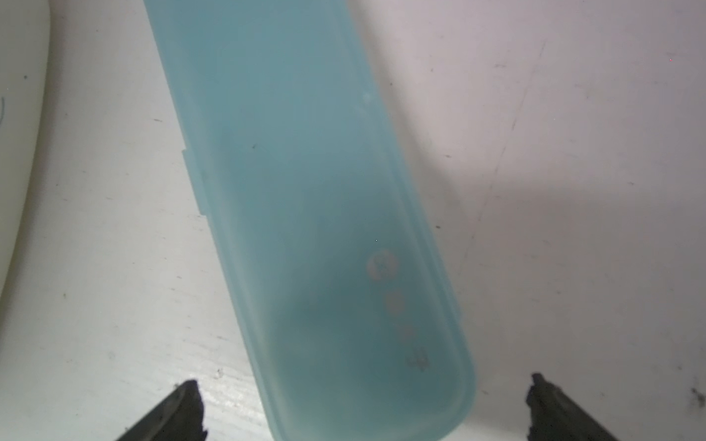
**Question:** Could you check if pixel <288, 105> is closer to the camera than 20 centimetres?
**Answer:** yes

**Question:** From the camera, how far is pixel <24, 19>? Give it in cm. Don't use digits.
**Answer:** fourteen centimetres

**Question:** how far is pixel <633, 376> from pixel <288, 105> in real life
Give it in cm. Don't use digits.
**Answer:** fifteen centimetres

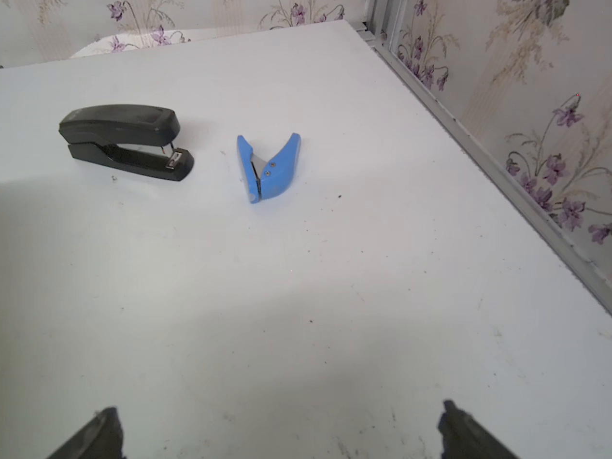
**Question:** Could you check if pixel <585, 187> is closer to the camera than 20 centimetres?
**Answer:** no

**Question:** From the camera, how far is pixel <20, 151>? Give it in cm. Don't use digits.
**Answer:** twenty-six centimetres

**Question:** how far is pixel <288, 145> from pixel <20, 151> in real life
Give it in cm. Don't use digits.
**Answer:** twenty-three centimetres

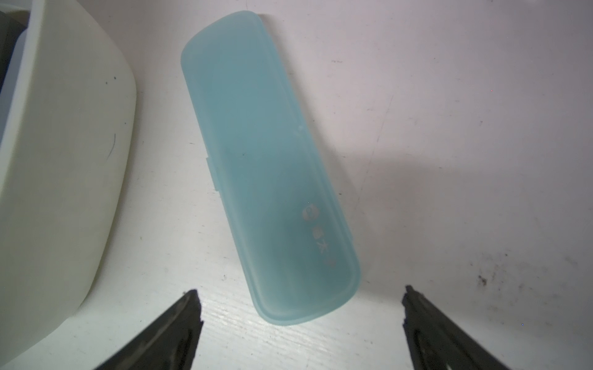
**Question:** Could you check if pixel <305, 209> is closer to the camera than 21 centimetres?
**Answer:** yes

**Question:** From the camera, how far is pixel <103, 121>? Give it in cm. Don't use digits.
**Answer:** fifteen centimetres

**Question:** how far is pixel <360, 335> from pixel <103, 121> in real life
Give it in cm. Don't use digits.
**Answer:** twenty-three centimetres

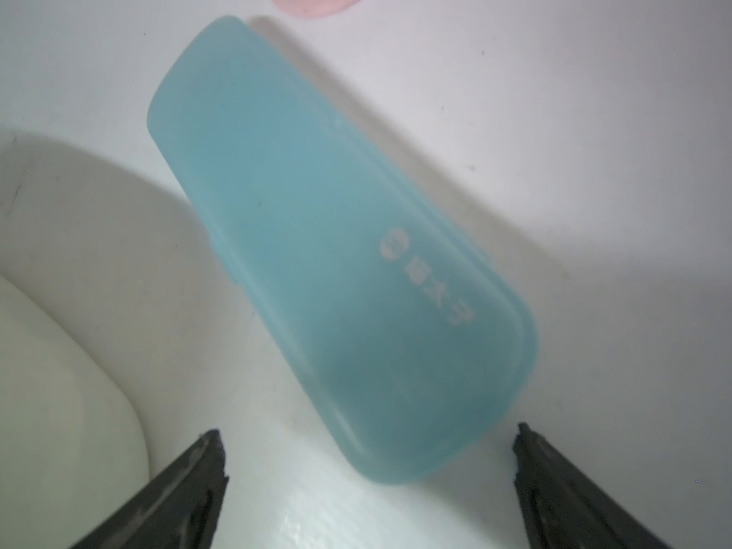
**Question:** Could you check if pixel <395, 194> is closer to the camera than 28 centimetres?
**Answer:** yes

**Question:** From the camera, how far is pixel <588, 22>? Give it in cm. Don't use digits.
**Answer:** eleven centimetres

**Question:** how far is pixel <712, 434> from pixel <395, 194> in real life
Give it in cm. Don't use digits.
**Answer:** eleven centimetres

